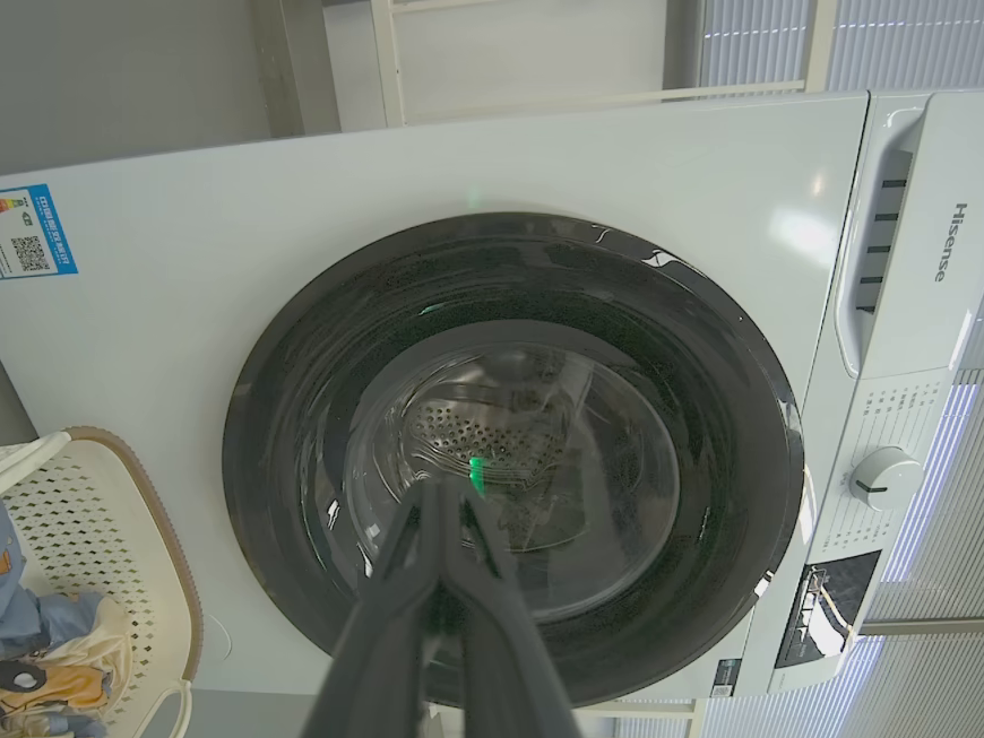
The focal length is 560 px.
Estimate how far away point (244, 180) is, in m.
0.365
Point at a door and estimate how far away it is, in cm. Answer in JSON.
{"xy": [299, 453], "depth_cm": 43.6}
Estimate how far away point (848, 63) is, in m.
0.944
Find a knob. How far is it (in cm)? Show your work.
Position in the image: (885, 479)
Opposite edges: (867, 506), (904, 451)
Apparent size = √((904 − 867)² + (506 − 451)²) = 66 px
Actual size ≈ 5.2 cm
Depth = focal length × actual size / apparent size = 560 × 5.2 / 66 = 44.1 cm
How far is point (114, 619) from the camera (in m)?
0.495
